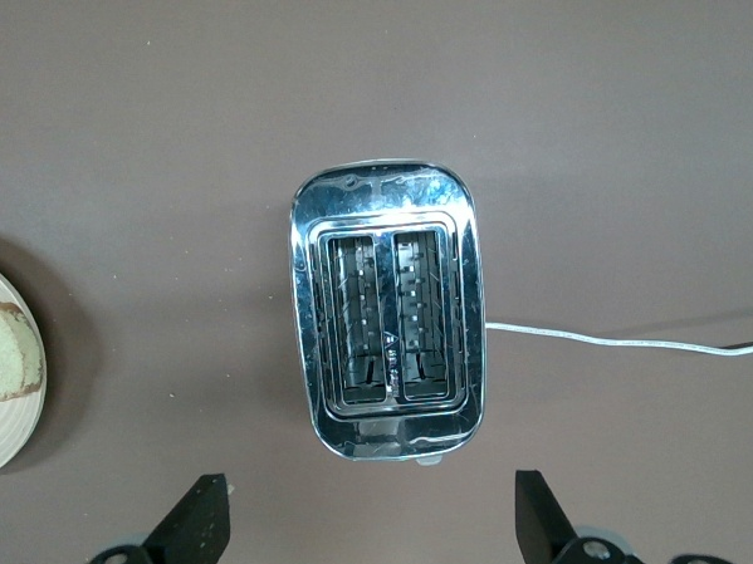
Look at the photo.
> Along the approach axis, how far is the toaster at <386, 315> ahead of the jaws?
Roughly 0.235 m
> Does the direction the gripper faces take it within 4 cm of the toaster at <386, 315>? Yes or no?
Yes
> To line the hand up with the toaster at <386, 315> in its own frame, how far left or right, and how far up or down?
Left by 0.001 m and up by 0.023 m
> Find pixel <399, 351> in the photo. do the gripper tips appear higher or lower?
Lower
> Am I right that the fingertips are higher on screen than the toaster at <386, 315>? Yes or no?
No
